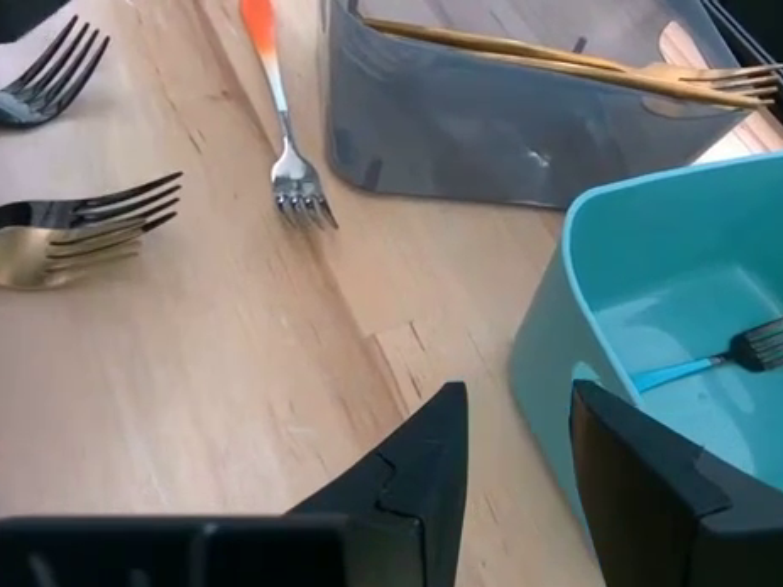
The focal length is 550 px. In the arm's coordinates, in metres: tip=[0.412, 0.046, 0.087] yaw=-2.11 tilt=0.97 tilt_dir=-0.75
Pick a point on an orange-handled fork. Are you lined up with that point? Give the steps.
Orange-handled fork: at (301, 203)
Where the gripper would land, going straight down: (418, 513)
Offset right in the image ~ -0.061 m
Offset up in the image ~ 0.125 m
Image right, in the arm's axes = (cos(yaw), sin(yaw)) = (cos(-2.11), sin(-2.11)) = (-0.513, -0.858)
Image up, in the arm's axes = (-sin(yaw), cos(yaw)) = (0.858, -0.513)
Move = offset right * image right + offset up * image up = -0.061 * (-0.513, -0.858) + 0.125 * (0.858, -0.513) = (0.139, -0.012) m
New position = tip + move = (0.412, 0.046) + (0.139, -0.012) = (0.551, 0.034) m
Length of the move = sqrt(0.139**2 + (-0.012)**2) = 0.140 m
Lined up (within 0.02 m)? 0.140 >= 0.02, so no
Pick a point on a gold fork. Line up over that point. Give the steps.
Gold fork: at (34, 259)
Where the gripper would land, going straight down: (418, 513)
Offset right in the image ~ -0.142 m
Offset up in the image ~ 0.072 m
Image right, in the arm's axes = (cos(yaw), sin(yaw)) = (cos(-2.11), sin(-2.11)) = (-0.513, -0.858)
Image up, in the arm's axes = (-sin(yaw), cos(yaw)) = (0.858, -0.513)
Move = offset right * image right + offset up * image up = -0.142 * (-0.513, -0.858) + 0.072 * (0.858, -0.513) = (0.135, 0.085) m
New position = tip + move = (0.412, 0.046) + (0.135, 0.085) = (0.547, 0.131) m
Length of the move = sqrt(0.135**2 + 0.085**2) = 0.160 m
Lined up to begin with (within 0.02 m)? 0.160 >= 0.02, so no
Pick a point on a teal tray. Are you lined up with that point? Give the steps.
Teal tray: at (707, 247)
Where the gripper would land, going straight down: (418, 513)
Offset right in the image ~ 0.136 m
Offset up in the image ~ 0.134 m
Image right, in the arm's axes = (cos(yaw), sin(yaw)) = (cos(-2.11), sin(-2.11)) = (-0.513, -0.858)
Image up, in the arm's axes = (-sin(yaw), cos(yaw)) = (0.858, -0.513)
Move = offset right * image right + offset up * image up = 0.136 * (-0.513, -0.858) + 0.134 * (0.858, -0.513) = (0.045, -0.185) m
New position = tip + move = (0.412, 0.046) + (0.045, -0.185) = (0.457, -0.139) m
Length of the move = sqrt(0.045**2 + (-0.185)**2) = 0.190 m
Lined up (within 0.02 m)? 0.190 >= 0.02, so no
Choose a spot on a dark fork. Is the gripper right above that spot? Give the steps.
Dark fork: at (775, 344)
Where the gripper would land, going straight down: (418, 513)
Offset right in the image ~ 0.180 m
Offset up in the image ~ 0.095 m
Image right, in the arm's axes = (cos(yaw), sin(yaw)) = (cos(-2.11), sin(-2.11)) = (-0.513, -0.858)
Image up, in the arm's axes = (-sin(yaw), cos(yaw)) = (0.858, -0.513)
Move = offset right * image right + offset up * image up = 0.180 * (-0.513, -0.858) + 0.095 * (0.858, -0.513) = (-0.011, -0.203) m
New position = tip + move = (0.412, 0.046) + (-0.011, -0.203) = (0.401, -0.157) m
Length of the move = sqrt((-0.011)**2 + (-0.203)**2) = 0.203 m
Lined up (within 0.02 m)? 0.203 >= 0.02, so no
